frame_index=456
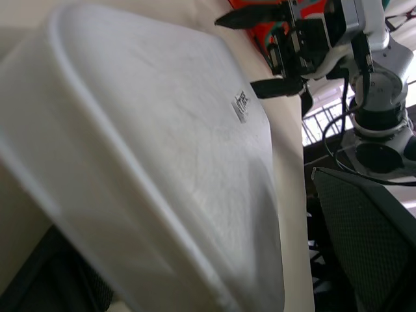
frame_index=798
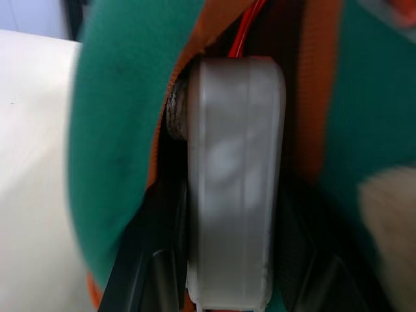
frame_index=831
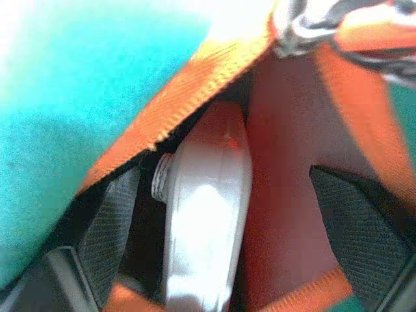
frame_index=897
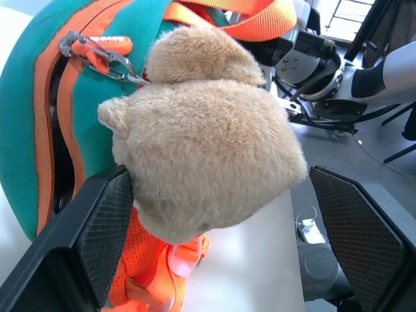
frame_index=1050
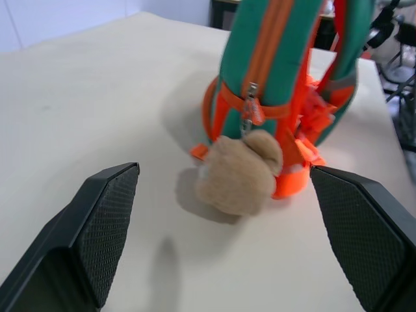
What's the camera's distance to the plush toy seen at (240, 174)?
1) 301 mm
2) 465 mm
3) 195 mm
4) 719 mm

3)

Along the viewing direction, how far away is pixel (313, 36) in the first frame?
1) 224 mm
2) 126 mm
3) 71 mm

1)

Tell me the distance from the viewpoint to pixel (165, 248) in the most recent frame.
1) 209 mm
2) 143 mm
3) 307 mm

1)

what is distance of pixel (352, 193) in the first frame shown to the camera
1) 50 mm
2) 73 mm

2)

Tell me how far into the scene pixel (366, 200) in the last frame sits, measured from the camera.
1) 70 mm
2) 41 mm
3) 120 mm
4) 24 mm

1)

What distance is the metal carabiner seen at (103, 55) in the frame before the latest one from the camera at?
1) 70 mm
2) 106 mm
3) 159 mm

2)

